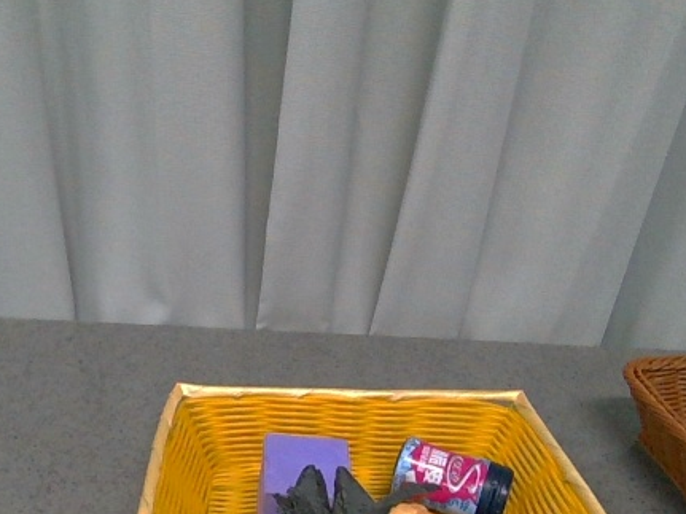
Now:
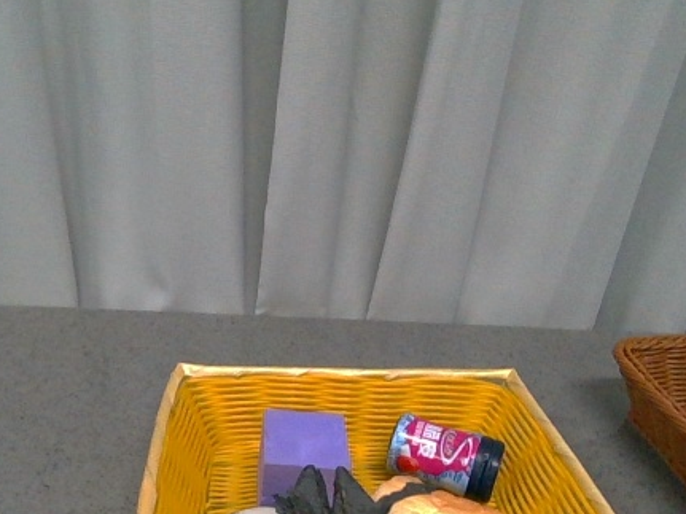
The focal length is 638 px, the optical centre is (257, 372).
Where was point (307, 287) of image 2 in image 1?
[310, 301]
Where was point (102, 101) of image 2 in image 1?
[100, 111]
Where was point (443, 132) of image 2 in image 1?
[450, 145]
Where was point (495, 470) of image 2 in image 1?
[504, 498]
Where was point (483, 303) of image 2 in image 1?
[488, 318]
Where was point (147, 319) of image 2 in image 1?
[145, 332]
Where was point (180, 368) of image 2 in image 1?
[178, 388]
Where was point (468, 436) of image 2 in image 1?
[476, 463]
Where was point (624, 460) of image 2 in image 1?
[635, 485]
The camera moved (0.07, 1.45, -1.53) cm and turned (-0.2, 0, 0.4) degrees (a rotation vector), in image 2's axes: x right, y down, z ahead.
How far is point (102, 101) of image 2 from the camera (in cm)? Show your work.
In image 1: (100, 111)
Lens distortion: small
With the camera's turn undone = (100, 111) rotated by (0.2, 0, -0.4) degrees = (98, 110)
Shift in y = 110 − 101 = 9 px, too small to triangulate
Estimated depth ≈ 59.1 cm
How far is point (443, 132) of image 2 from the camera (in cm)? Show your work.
In image 1: (450, 145)
Lens distortion: small
With the camera's turn undone = (450, 145) rotated by (0.2, 0, -0.4) degrees = (449, 141)
Shift in y = 141 − 132 = 9 px, too small to triangulate
Estimated depth ≈ 59.3 cm
